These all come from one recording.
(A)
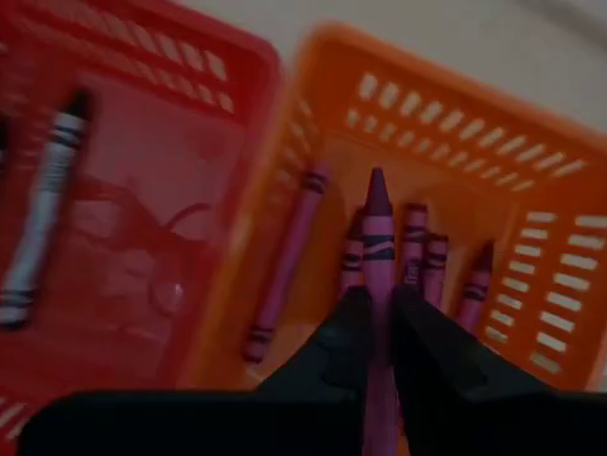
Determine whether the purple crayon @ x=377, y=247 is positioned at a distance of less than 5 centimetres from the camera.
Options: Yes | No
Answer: No
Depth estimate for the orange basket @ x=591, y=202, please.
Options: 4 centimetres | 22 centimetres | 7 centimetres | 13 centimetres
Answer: 13 centimetres
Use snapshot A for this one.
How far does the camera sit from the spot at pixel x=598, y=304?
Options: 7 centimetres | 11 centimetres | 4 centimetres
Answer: 11 centimetres
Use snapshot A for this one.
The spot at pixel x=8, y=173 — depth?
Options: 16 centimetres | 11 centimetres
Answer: 16 centimetres
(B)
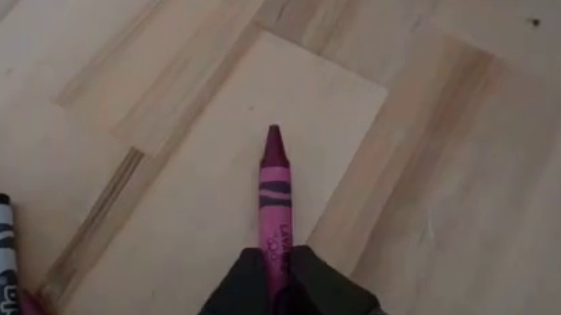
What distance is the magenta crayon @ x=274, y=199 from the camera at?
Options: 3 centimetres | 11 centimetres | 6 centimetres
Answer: 11 centimetres
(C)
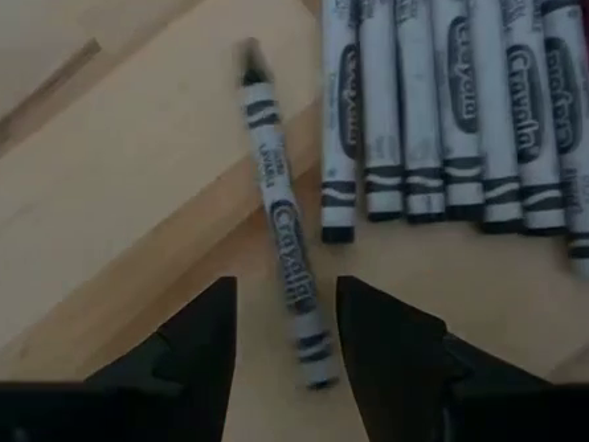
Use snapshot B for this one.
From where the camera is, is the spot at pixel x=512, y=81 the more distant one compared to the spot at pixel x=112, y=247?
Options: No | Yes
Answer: Yes
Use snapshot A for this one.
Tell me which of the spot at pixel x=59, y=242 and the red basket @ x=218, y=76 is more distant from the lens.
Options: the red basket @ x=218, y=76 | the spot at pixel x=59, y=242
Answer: the spot at pixel x=59, y=242
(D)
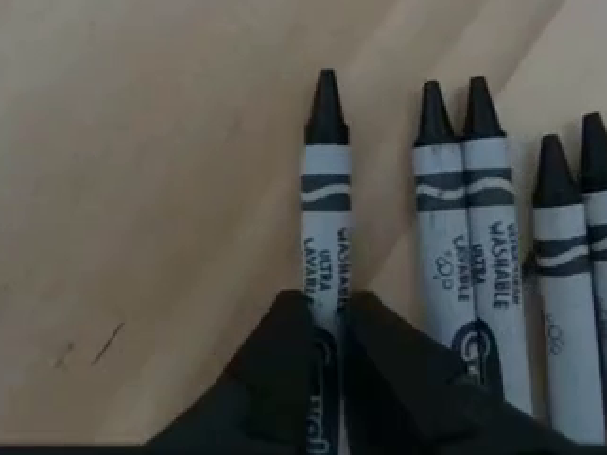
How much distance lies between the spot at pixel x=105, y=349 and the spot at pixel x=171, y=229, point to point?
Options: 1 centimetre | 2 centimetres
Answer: 2 centimetres
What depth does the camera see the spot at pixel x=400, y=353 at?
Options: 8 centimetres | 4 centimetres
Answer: 8 centimetres
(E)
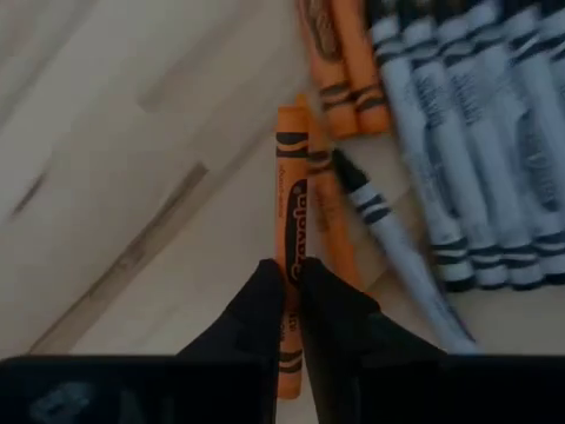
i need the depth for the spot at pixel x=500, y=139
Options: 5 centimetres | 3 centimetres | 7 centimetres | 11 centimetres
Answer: 11 centimetres
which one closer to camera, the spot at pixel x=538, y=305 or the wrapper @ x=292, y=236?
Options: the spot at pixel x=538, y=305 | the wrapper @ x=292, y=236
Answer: the wrapper @ x=292, y=236
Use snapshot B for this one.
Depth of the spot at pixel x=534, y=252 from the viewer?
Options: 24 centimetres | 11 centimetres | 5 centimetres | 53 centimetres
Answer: 11 centimetres
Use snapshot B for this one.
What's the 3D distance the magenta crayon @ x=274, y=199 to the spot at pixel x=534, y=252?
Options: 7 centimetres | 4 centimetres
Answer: 7 centimetres
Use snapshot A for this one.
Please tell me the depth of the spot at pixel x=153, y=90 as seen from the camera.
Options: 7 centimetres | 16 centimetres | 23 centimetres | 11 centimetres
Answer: 16 centimetres
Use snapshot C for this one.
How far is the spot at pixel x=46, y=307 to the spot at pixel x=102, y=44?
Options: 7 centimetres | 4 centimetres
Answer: 7 centimetres
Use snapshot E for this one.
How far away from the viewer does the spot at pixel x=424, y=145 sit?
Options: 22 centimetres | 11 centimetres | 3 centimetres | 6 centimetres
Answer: 11 centimetres
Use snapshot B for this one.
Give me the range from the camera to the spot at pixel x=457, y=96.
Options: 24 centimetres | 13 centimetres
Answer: 13 centimetres
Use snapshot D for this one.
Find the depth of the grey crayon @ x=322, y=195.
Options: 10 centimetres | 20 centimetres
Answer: 10 centimetres
